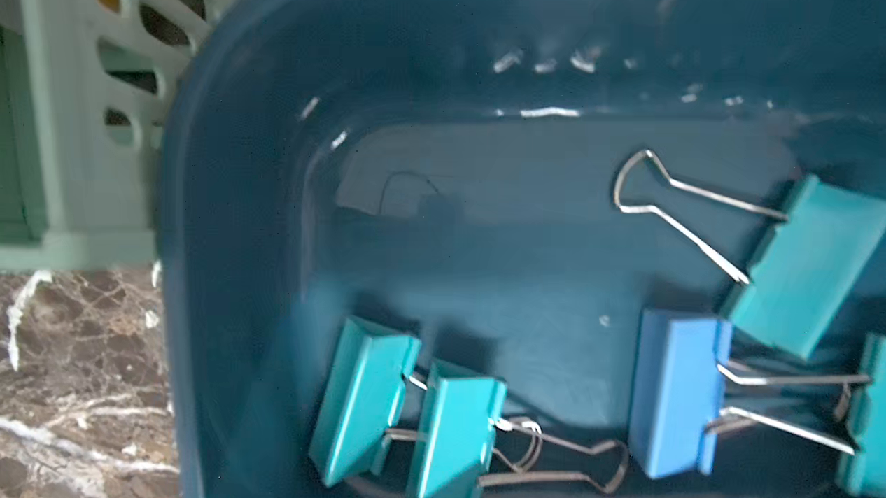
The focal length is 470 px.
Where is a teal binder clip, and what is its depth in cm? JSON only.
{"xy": [824, 237], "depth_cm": 15.0}
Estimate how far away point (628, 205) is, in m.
0.16
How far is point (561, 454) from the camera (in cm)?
17.7
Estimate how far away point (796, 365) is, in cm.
16.8
